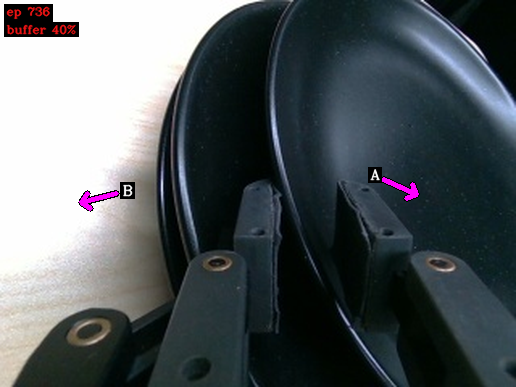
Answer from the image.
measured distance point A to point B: 0.148 m
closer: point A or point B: point B
